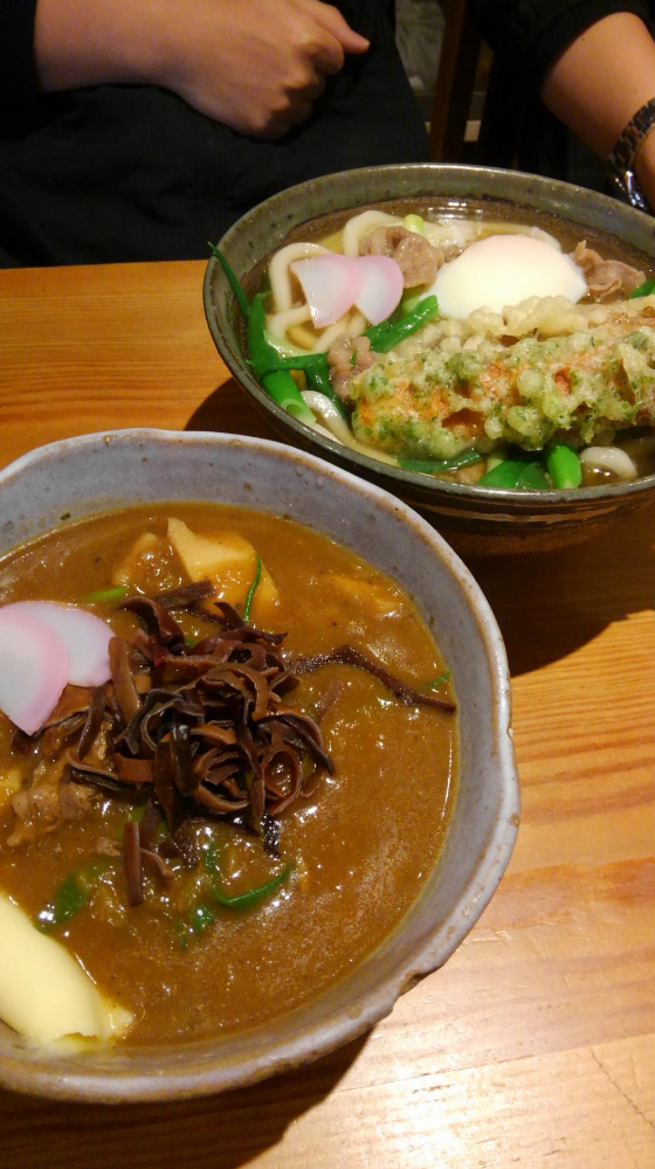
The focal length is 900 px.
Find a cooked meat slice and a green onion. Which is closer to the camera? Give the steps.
Cooked meat slice: at (406, 253), depth ≈ 35.3 cm
Green onion: at (271, 362), depth ≈ 31.2 cm
Comparison: 31.2 < 35.3
Answer: green onion
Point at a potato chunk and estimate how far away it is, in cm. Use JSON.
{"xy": [225, 567], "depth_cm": 24.7}
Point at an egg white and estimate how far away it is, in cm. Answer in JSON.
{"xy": [505, 275], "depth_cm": 35.9}
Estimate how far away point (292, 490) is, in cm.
25.0
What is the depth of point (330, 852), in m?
0.21
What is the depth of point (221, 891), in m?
0.20
